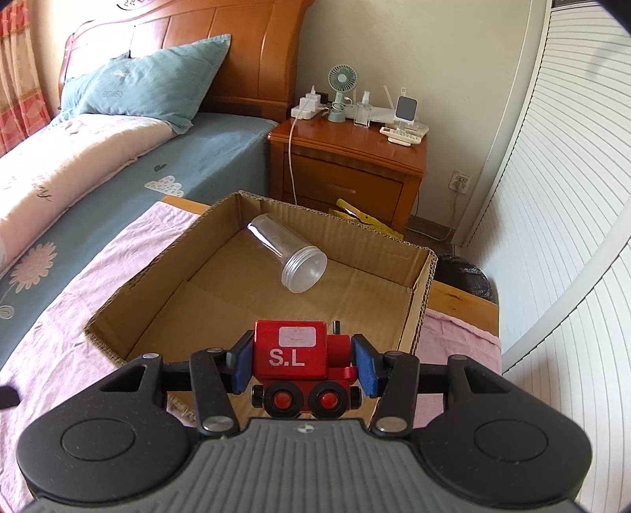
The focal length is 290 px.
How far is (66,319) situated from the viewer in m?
0.287

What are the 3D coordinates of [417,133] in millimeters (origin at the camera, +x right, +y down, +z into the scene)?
(383, -463, 869)

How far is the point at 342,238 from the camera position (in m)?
0.337

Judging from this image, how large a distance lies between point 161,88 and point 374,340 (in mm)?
1016

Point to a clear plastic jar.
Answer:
(292,253)

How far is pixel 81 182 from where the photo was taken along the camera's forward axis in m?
0.572

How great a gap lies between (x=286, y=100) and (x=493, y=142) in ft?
2.681

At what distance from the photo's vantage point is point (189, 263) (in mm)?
318

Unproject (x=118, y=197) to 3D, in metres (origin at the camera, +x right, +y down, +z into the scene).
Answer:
(-0.461, -0.183, 0.609)

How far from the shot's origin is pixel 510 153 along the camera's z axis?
843mm

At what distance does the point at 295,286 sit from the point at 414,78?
1009 millimetres

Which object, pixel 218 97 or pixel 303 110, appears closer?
pixel 303 110

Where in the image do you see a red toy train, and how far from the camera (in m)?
(292,353), 0.117 m

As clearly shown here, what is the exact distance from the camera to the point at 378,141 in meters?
0.842

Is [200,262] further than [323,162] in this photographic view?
No

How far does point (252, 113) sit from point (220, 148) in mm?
307

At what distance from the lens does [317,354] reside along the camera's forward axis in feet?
0.381

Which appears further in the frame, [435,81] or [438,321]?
[435,81]

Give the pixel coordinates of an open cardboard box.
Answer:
(420,300)

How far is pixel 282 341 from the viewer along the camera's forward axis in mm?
120
